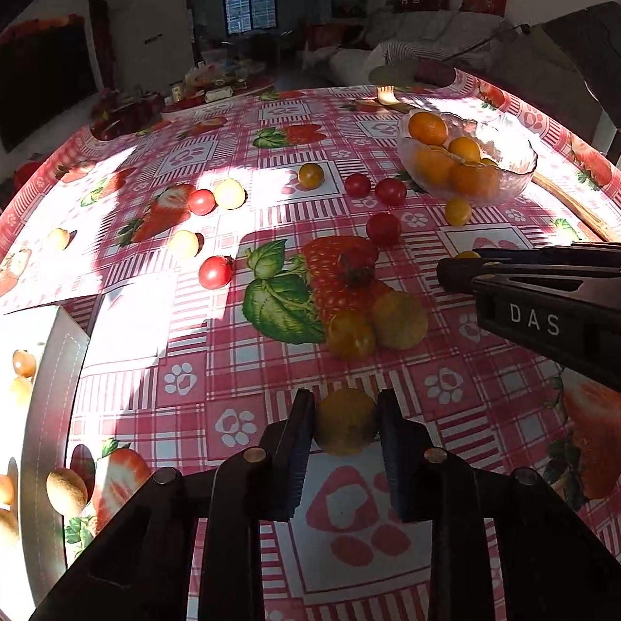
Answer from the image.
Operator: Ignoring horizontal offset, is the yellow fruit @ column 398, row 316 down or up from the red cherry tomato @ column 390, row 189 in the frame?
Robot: down
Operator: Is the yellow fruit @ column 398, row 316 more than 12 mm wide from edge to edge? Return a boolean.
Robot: True
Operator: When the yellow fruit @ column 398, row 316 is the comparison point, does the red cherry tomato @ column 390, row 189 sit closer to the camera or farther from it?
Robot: farther
